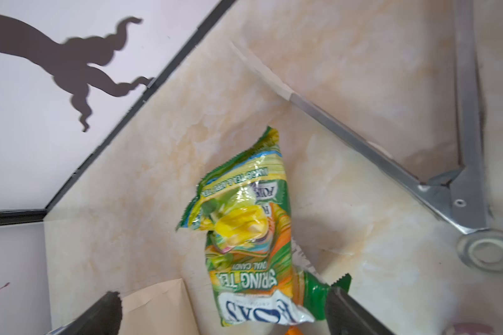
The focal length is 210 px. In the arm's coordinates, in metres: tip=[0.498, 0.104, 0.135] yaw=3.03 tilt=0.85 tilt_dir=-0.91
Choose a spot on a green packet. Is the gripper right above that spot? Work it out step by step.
Green packet: at (263, 289)
Where the gripper would land: (281, 270)
Offset right in the picture ≈ -0.017 m
Offset up in the picture ≈ -0.017 m
Picture right, in the arm's axes = (cos(yaw), sin(yaw)) = (cos(3.03), sin(3.03)) = (-0.994, 0.111)
Picture up, in the arm's axes = (-sin(yaw), cos(yaw)) = (-0.111, -0.994)
Move = offset right * picture right + offset up * picture up = -0.017 * (-0.994, 0.111) + (-0.017) * (-0.111, -0.994) = (0.019, 0.015) m
Goal = tip + move = (0.498, 0.104) + (0.019, 0.015) = (0.517, 0.119) m
Length of the move = sqrt(0.019^2 + 0.015^2) = 0.024 m
Lined up (within 0.02 m)? 0.024 >= 0.02, so no
